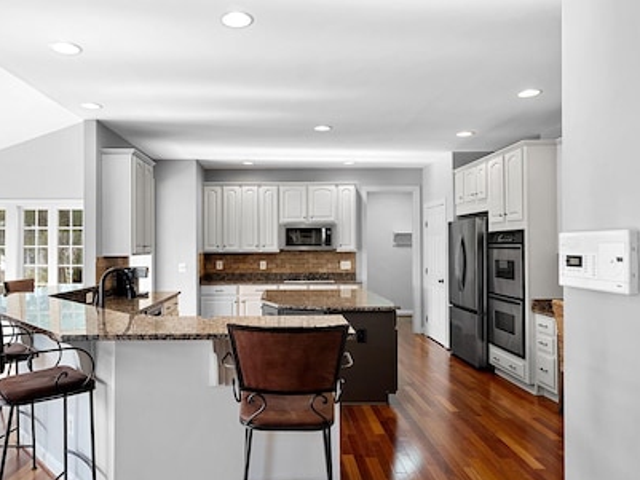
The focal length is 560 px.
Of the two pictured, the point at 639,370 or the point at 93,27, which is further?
the point at 93,27

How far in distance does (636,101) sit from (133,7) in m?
2.20

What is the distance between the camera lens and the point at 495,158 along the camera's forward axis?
19.0 ft

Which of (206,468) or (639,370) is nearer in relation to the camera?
(639,370)

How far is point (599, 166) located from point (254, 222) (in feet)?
20.2

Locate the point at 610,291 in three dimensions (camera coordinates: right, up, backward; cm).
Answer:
(106, -19, -215)

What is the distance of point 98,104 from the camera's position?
4468 millimetres

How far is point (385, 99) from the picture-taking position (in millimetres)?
4582

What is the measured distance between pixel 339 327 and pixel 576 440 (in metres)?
1.15

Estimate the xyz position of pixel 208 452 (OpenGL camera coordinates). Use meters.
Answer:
(-0.52, -0.98, -2.60)

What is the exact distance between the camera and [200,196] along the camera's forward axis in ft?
25.6

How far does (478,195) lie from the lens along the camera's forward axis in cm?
623

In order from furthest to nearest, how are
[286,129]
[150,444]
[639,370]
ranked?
[286,129]
[150,444]
[639,370]

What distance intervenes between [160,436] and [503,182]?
4191 millimetres

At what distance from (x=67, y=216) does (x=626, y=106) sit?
678 cm

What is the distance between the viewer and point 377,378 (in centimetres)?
470

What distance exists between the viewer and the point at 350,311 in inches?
179

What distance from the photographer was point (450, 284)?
6.87m

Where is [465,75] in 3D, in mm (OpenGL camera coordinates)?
(1005, 1151, -3984)

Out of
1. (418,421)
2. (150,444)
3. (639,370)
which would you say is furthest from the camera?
(418,421)

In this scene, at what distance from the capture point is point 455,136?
6.16 metres

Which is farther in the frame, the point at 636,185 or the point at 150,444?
the point at 150,444

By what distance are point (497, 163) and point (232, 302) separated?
4.00m
